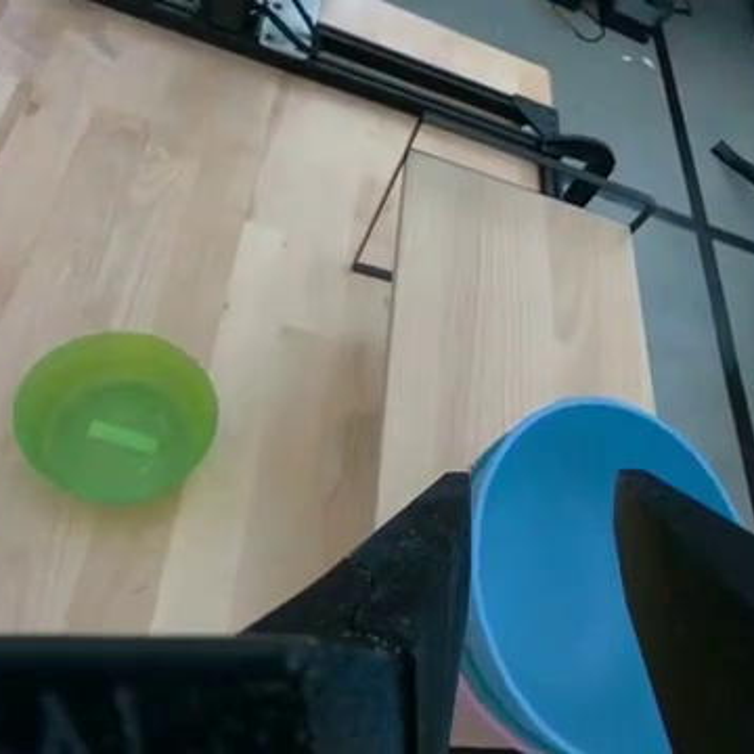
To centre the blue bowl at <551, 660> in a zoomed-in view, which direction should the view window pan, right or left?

Right.

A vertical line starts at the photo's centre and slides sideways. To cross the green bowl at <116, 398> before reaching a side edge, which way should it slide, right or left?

Left.

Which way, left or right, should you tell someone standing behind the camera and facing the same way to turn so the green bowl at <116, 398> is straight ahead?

Left.

